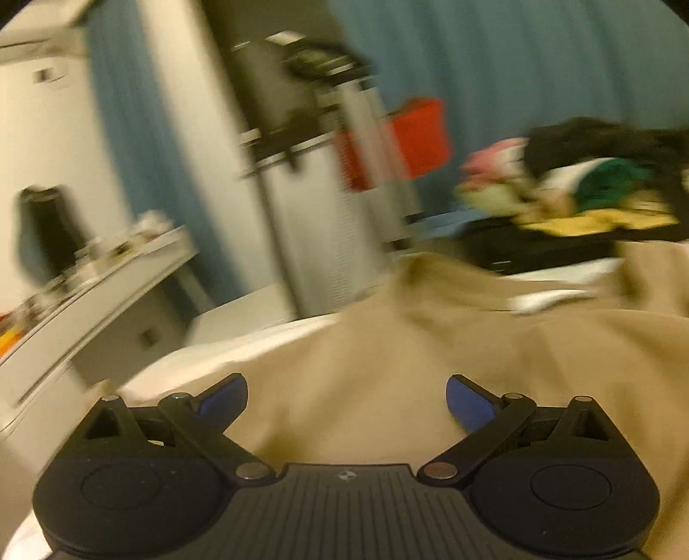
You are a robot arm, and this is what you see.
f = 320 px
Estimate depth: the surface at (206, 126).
The camera is separated from the surface at (206, 126) by 121.5 cm.

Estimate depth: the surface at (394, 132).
The camera is separated from the surface at (394, 132) by 73.6 cm.

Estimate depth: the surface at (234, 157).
The camera is separated from the surface at (234, 157) by 128.3 cm.

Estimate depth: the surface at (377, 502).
The camera is separated from the surface at (377, 502) by 5.2 cm.

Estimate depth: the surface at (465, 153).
The camera is separated from the surface at (465, 153) by 100.9 cm.

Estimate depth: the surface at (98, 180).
The camera is separated from the surface at (98, 180) by 118.6 cm.

